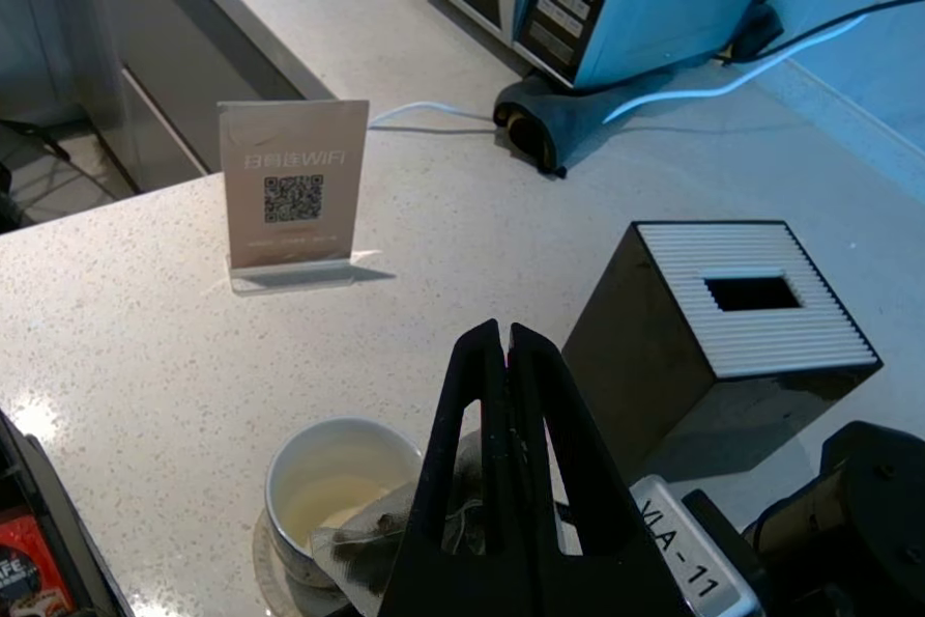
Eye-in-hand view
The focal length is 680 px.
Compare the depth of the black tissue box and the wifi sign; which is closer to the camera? black tissue box
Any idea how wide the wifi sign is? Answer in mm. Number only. 98
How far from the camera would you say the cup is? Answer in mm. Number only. 419
